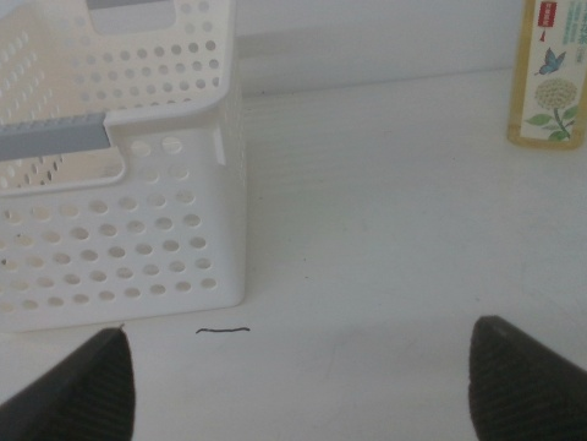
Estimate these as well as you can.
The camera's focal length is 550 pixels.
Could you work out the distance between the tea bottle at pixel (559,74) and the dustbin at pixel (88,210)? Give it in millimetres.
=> 341mm
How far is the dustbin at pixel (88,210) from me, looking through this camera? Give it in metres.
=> 0.274m
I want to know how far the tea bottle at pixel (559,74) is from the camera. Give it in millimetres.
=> 410mm
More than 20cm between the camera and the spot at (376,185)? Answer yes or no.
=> yes
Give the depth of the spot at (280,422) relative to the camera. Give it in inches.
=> 10.8in
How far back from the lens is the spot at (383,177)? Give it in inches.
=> 17.8in
